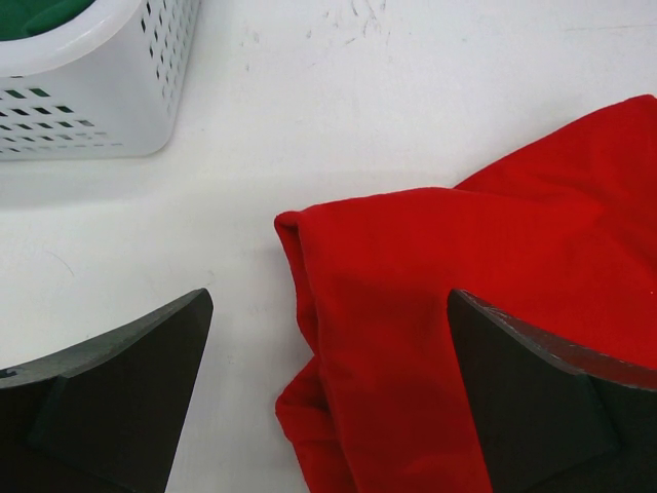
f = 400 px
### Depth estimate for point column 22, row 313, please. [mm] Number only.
202

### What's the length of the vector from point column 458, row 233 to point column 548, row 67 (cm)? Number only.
15.3

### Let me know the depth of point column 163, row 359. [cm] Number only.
11.0

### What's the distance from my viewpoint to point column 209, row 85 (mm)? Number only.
251

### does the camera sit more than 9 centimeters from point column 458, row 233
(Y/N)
Y

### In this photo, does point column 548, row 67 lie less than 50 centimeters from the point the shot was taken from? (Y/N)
Y

